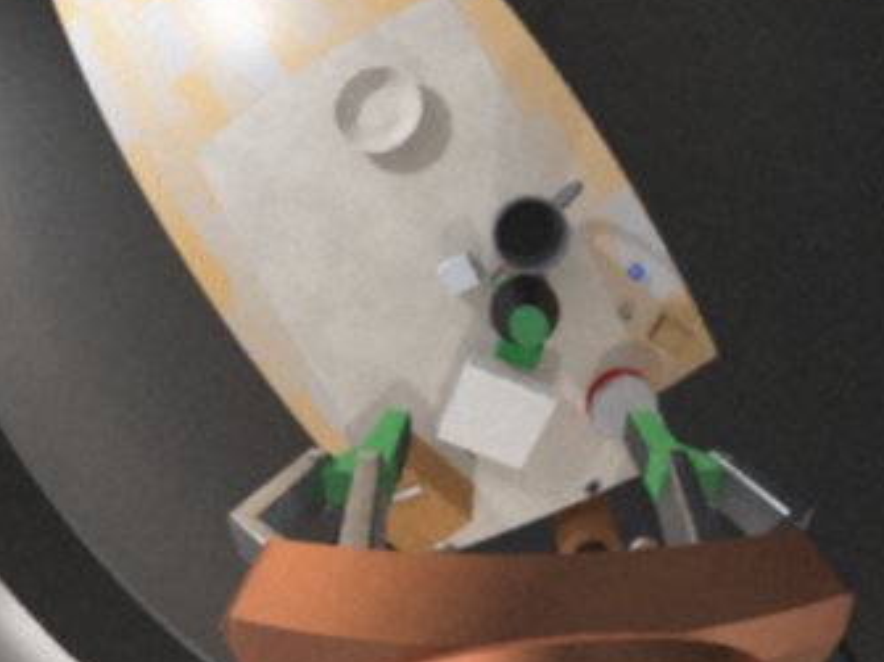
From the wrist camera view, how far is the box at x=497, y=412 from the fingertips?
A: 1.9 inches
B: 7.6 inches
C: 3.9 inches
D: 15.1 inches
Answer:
D
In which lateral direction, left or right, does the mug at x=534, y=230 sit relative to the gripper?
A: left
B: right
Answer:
B
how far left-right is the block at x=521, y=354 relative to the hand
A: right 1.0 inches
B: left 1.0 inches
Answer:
A
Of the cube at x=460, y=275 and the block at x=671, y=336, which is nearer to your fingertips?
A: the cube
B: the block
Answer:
A
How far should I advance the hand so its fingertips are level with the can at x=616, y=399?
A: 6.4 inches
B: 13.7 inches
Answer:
B
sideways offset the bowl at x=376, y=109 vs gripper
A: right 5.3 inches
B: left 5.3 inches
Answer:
B
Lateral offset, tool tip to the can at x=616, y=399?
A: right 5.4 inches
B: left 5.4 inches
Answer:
A
